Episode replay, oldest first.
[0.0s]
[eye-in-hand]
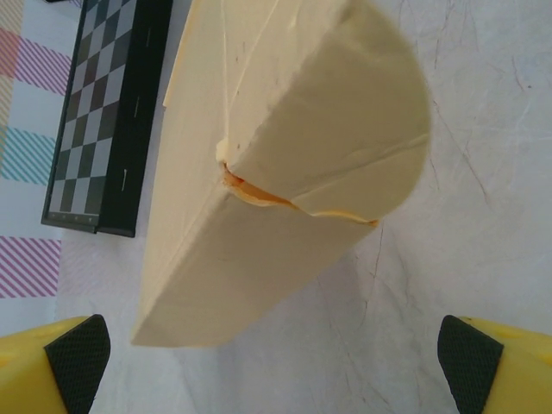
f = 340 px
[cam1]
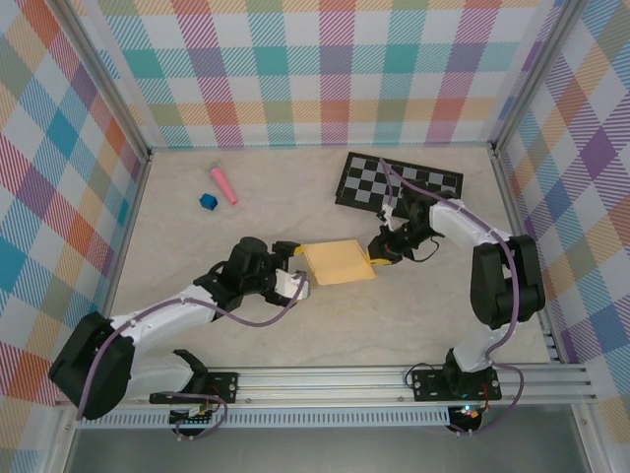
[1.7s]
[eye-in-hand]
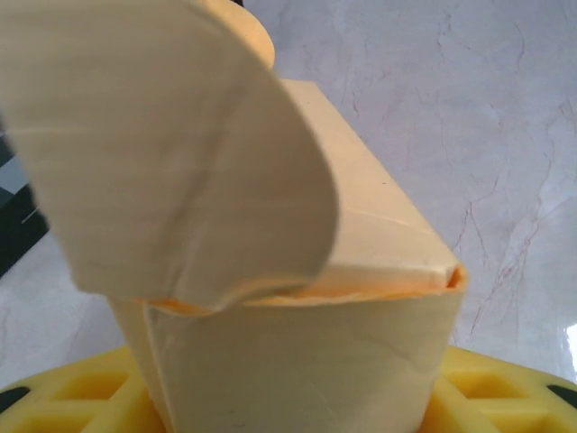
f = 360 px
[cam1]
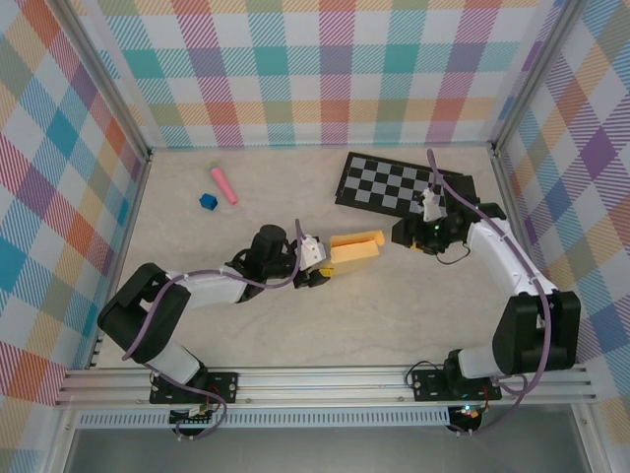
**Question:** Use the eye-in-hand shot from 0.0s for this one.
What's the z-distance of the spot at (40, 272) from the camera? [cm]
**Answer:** 51

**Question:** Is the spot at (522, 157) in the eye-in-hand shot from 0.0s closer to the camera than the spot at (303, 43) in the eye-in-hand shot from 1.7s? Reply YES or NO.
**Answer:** YES

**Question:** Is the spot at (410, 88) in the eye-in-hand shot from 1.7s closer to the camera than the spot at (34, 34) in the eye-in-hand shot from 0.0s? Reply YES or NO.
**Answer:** YES

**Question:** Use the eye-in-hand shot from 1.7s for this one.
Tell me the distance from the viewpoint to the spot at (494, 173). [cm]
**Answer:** 23

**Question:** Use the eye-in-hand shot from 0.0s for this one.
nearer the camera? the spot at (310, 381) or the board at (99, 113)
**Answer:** spot at (310, 381)

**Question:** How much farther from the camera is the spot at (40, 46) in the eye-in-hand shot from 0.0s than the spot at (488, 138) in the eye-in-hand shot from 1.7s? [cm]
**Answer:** 35

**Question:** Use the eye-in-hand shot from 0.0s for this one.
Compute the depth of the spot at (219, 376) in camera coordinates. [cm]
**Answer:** 25

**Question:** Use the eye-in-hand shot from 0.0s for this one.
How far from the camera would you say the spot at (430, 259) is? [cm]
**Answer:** 16

